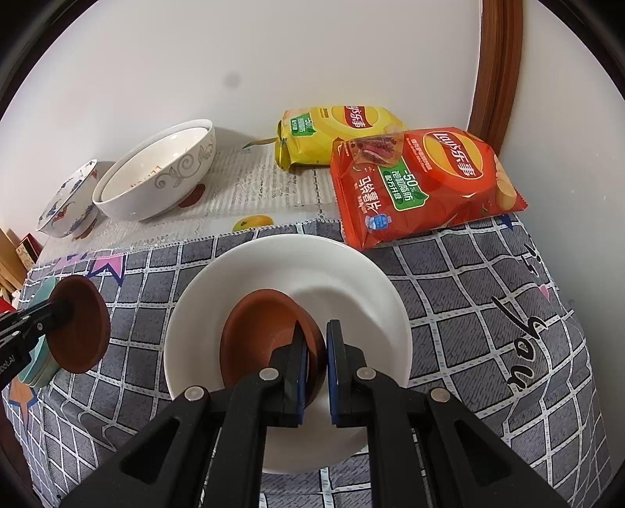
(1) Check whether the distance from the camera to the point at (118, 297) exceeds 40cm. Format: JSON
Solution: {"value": false}
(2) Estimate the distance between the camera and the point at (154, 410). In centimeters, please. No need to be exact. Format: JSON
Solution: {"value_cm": 13}
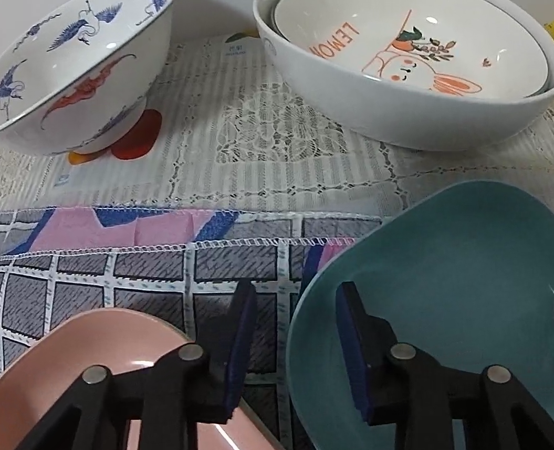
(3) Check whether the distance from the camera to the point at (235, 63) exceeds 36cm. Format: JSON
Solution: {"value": false}
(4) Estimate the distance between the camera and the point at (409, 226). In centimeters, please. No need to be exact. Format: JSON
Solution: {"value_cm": 13}
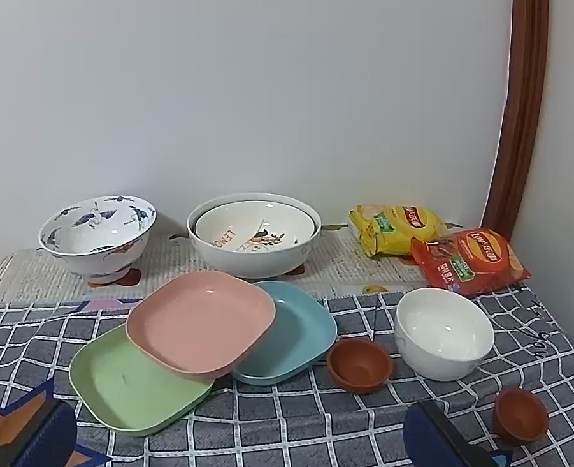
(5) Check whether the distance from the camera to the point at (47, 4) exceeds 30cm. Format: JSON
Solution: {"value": true}
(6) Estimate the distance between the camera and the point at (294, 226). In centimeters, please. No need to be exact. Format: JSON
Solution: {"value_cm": 63}
